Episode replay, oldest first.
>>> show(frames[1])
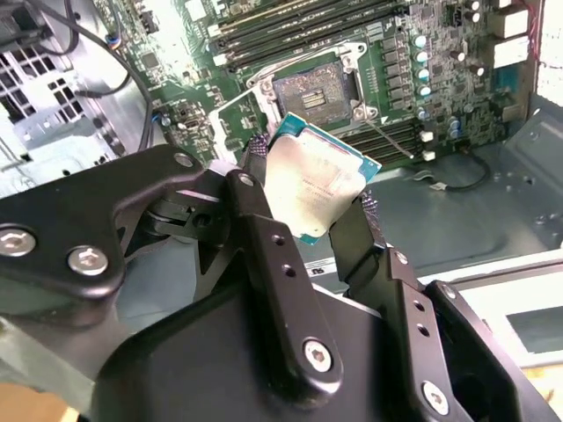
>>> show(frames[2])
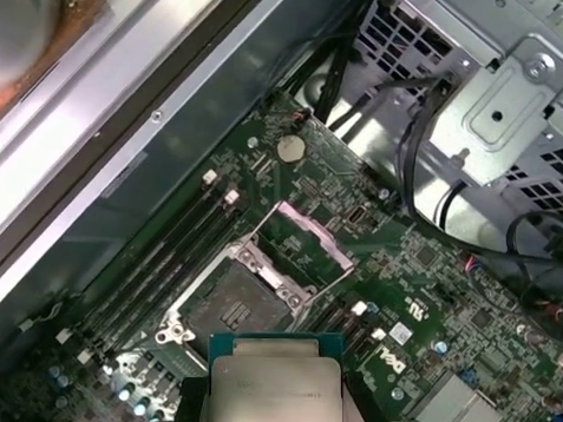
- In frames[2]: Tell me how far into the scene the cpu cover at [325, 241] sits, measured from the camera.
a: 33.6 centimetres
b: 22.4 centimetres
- a: 33.6 centimetres
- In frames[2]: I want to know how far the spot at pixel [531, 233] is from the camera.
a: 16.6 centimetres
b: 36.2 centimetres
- b: 36.2 centimetres
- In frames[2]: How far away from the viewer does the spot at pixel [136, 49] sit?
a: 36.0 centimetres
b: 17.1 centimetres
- a: 36.0 centimetres
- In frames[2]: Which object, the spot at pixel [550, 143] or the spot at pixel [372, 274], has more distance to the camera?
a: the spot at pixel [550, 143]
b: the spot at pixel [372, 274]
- b: the spot at pixel [372, 274]
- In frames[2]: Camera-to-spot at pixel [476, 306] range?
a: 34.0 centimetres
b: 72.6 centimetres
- a: 34.0 centimetres
